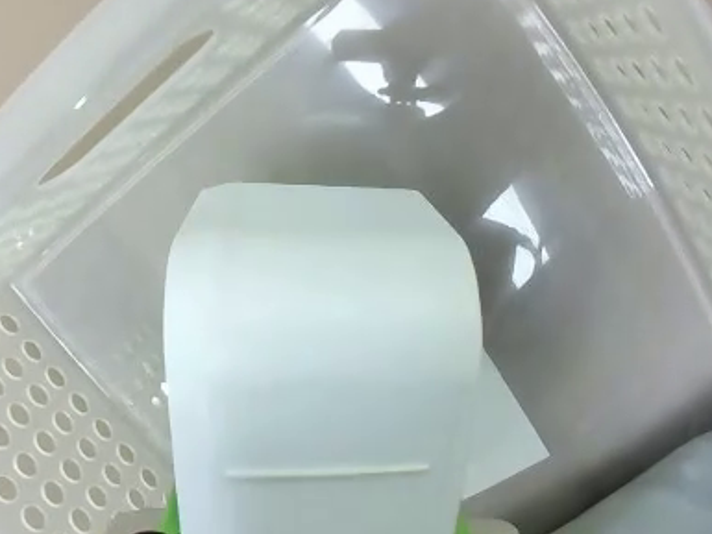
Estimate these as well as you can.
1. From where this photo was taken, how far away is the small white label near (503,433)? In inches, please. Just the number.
8.1
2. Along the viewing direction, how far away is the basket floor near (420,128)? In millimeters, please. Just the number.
185
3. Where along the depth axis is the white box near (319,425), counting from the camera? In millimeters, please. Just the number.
88
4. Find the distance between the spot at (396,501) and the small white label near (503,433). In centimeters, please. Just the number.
12.0
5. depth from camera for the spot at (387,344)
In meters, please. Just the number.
0.087
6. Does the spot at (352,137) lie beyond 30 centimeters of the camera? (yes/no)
No.
